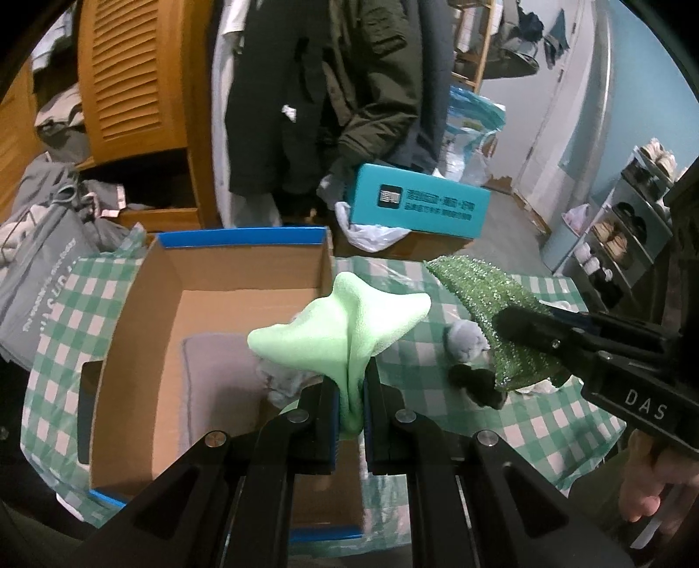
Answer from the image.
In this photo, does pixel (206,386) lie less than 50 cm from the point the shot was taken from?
yes

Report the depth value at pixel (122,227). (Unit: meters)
0.660

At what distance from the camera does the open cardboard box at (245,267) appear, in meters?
0.333

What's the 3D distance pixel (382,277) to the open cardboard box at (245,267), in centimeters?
19.9

